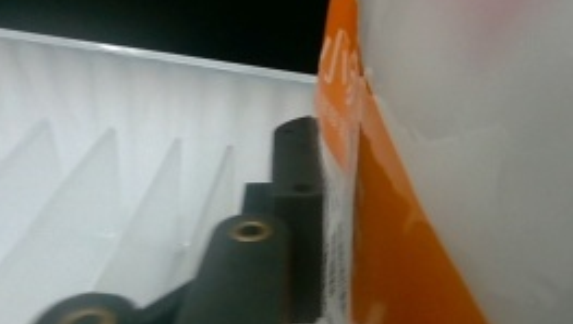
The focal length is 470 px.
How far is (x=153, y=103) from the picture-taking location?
19.1 centimetres

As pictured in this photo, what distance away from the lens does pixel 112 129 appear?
19.4cm

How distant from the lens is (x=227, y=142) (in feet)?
0.637

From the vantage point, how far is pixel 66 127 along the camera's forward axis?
0.643 feet

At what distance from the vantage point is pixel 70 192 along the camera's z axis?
197 millimetres

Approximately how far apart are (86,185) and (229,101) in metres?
0.069

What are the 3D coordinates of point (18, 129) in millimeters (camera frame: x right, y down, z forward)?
(-110, -13, 198)

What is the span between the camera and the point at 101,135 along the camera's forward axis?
0.196m

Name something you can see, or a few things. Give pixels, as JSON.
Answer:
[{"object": "pouch", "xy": [550, 181]}, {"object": "ribbed container wall", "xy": [7, 181]}]

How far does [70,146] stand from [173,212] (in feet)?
0.163

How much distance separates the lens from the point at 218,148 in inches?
7.68

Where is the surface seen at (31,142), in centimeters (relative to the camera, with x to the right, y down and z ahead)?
(-10.1, -0.8, 19.1)

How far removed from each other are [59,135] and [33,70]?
0.027m

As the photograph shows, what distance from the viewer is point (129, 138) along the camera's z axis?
0.196m
